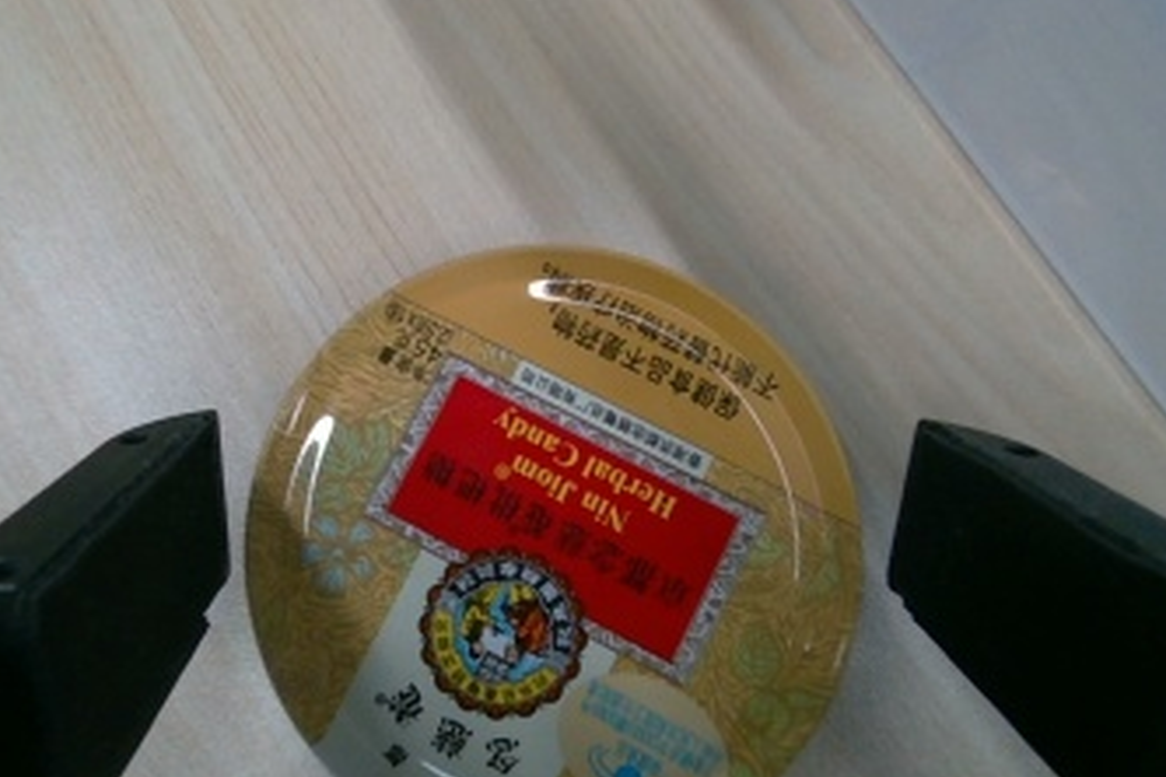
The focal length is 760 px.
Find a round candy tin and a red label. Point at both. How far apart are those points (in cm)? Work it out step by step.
Round candy tin: at (551, 519), depth ≈ 8.7 cm
Red label: at (512, 484), depth ≈ 8.7 cm
Gap across the image ≈ 0.6 cm
Depth gap = 8.7 − 8.7 = 0.0 cm
Total distance = √(gap across the image² + depth gap²) = √(0.6² + 0.0²) = 0.6 cm
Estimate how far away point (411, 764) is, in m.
0.083
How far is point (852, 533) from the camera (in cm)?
8.6
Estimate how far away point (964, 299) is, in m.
0.113
